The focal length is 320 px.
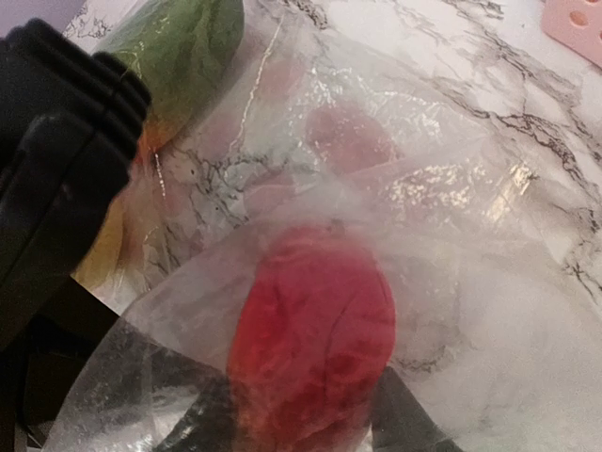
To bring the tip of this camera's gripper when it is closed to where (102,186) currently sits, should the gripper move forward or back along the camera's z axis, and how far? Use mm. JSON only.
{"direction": "back", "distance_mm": 65}

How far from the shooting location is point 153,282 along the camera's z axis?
16.1cm

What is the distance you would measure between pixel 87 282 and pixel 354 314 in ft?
0.559

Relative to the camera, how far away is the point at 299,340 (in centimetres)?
8.6

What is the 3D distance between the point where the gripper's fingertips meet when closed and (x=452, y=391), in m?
0.060

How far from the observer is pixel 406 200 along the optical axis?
0.392ft

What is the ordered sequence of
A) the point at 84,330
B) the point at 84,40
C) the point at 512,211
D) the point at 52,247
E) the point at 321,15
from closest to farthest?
the point at 52,247, the point at 84,330, the point at 512,211, the point at 321,15, the point at 84,40

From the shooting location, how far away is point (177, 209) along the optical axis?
0.529 feet

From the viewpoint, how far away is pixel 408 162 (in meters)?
0.121

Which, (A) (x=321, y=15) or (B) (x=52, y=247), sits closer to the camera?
(B) (x=52, y=247)

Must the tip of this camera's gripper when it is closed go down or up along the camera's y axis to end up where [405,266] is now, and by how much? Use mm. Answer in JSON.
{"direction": "up", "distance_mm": 35}

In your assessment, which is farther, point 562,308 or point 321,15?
point 321,15

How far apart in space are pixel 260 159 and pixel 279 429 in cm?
11.1

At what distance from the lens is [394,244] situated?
0.119 metres

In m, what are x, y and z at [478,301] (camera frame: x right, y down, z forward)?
(0.068, 0.029, 0.104)

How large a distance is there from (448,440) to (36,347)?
5.74 inches

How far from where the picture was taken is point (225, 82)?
162mm

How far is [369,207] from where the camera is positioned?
0.409 feet

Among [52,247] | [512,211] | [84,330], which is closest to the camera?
[52,247]

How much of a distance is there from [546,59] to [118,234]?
0.801ft

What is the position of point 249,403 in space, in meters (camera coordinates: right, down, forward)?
(-0.012, 0.050, 0.081)

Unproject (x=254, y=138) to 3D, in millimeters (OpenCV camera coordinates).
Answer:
(-19, -40, 149)

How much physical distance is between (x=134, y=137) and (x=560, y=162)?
14.0 cm

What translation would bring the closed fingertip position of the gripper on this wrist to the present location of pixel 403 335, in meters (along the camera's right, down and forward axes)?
(0.039, -0.009, 0.019)

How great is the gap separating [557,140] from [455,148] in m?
0.046

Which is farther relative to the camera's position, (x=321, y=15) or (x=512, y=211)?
(x=321, y=15)

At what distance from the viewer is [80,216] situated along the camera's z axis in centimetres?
2.7
